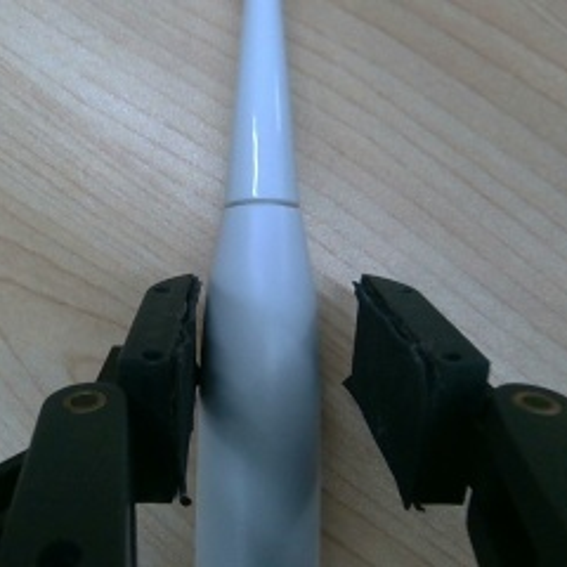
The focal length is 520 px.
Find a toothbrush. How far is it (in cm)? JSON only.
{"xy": [261, 421], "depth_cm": 8.6}
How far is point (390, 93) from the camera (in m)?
0.120
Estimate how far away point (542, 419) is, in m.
0.063
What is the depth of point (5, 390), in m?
0.118
